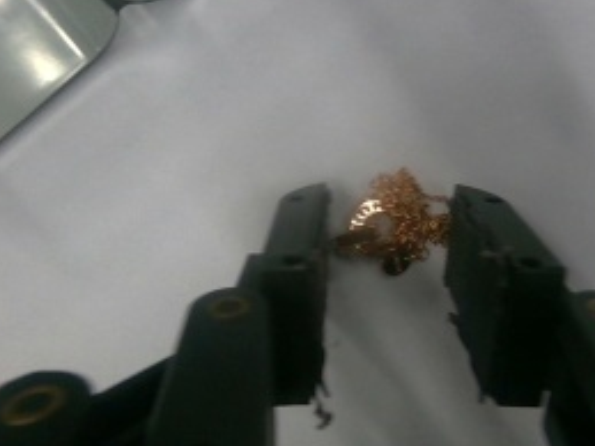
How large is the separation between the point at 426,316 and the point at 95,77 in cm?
9.0

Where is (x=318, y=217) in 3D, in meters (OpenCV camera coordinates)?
(0.004, -0.001, 0.085)

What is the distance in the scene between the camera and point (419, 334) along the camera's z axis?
0.367ft

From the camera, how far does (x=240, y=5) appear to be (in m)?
0.11

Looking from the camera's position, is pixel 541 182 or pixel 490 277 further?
pixel 541 182

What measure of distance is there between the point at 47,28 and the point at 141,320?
6.6 cm

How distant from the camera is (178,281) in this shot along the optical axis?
0.375 ft

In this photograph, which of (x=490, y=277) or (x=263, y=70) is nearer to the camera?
(x=490, y=277)

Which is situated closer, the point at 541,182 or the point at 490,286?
the point at 490,286

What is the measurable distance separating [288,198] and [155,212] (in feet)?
0.10

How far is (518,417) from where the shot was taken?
112mm

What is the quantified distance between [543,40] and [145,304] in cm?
10.5

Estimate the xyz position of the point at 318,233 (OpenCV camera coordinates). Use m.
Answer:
(0.004, 0.002, 0.082)

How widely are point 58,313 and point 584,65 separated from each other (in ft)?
0.42

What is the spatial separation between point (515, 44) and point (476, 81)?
12mm

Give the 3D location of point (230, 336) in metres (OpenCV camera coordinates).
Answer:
(-0.008, 0.014, 0.064)

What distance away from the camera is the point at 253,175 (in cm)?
11.1

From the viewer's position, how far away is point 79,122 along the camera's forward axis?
112 mm

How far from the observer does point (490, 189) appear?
10.7 cm

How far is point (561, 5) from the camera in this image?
102mm

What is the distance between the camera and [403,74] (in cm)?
10.6
